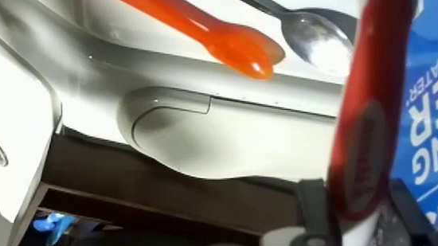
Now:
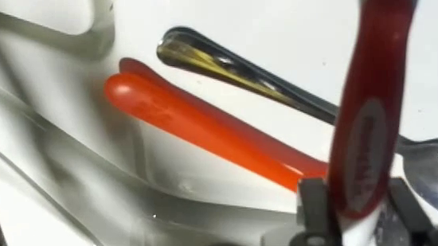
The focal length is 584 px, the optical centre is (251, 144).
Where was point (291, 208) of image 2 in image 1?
[199, 56]
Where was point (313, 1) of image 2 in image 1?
out of view
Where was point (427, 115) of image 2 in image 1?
out of view
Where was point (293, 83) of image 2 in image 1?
out of view
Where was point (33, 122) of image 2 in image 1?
out of view
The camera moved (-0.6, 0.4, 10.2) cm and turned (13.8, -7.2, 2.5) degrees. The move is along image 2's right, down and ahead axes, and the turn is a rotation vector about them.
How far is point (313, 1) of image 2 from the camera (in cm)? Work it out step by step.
In image 1: out of view, so can't triangulate
Estimated depth ≈ 21.5 cm
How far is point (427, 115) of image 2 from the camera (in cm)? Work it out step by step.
In image 1: out of view, so can't triangulate
Estimated depth ≈ 25.7 cm
